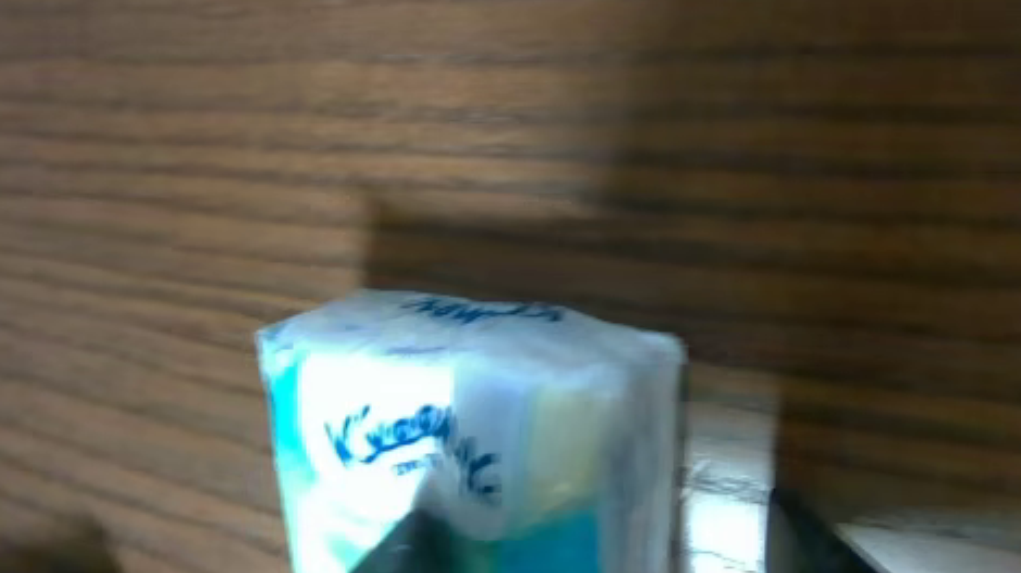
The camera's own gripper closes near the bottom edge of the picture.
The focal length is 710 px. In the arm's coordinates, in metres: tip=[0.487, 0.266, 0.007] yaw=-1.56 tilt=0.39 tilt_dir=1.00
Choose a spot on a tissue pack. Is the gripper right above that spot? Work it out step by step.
Tissue pack: at (485, 413)
Going straight down, the gripper lands at: (580, 561)
Gap right in the picture ≈ -0.008 m
Gap up in the picture ≈ 0.024 m
Picture right, in the arm's axes = (cos(yaw), sin(yaw)) = (cos(-1.56), sin(-1.56)) = (0.011, -1.000)
Picture up, in the arm's axes = (-sin(yaw), cos(yaw)) = (1.000, 0.011)
Move = gap right × picture right + gap up × picture up = -0.008 × (0.011, -1.000) + 0.024 × (1.000, 0.011) = (0.024, 0.008) m
New position = tip + move = (0.487, 0.266) + (0.024, 0.008) = (0.511, 0.274) m
Distance to move = √(0.024² + 0.008²) = 0.025 m
Lined up (within 0.02 m)? 0.025 ≥ 0.02, so no
